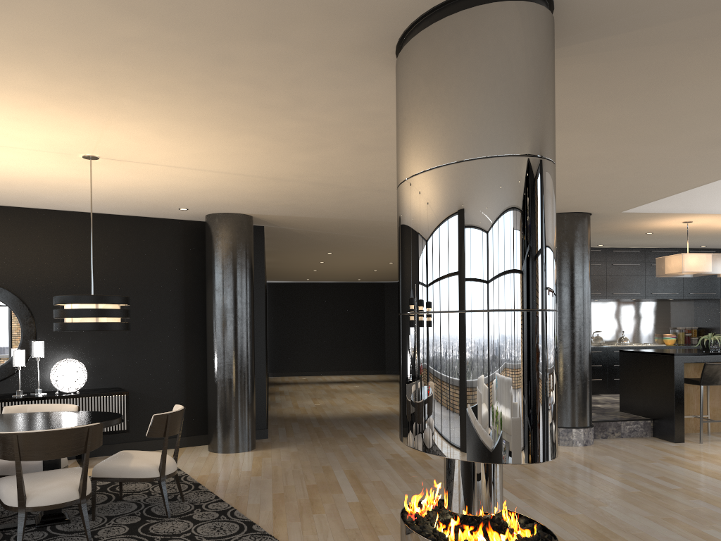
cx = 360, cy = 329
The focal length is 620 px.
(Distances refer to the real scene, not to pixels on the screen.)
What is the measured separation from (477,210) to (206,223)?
5.31m

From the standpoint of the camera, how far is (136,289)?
283 inches

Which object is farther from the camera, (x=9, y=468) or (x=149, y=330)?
(x=149, y=330)

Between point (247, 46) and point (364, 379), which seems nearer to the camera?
point (247, 46)

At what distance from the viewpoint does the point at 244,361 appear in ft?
23.4

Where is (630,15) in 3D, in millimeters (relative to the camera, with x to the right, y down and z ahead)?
(1144, -1334, 2634)

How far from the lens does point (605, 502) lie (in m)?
4.97

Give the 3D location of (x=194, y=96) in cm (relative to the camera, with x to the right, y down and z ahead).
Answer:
(-94, -132, 351)

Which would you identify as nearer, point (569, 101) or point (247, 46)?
point (247, 46)

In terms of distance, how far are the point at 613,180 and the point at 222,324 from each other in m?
4.32

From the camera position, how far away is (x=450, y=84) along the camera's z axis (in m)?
2.48

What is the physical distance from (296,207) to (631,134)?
3.57 metres

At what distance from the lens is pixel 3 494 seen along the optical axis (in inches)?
156

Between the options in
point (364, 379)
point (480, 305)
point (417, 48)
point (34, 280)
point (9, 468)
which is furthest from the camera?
point (364, 379)

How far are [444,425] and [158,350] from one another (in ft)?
18.1

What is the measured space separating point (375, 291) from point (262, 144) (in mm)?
13970

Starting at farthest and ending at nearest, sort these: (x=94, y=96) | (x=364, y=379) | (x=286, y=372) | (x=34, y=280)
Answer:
(x=286, y=372)
(x=364, y=379)
(x=34, y=280)
(x=94, y=96)

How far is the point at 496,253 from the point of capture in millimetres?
2392

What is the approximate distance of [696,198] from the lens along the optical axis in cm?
744

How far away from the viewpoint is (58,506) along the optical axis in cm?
397

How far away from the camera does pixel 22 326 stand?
6576mm

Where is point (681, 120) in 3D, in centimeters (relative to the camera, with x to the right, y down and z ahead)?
(207, -135, 402)

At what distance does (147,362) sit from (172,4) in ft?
17.5
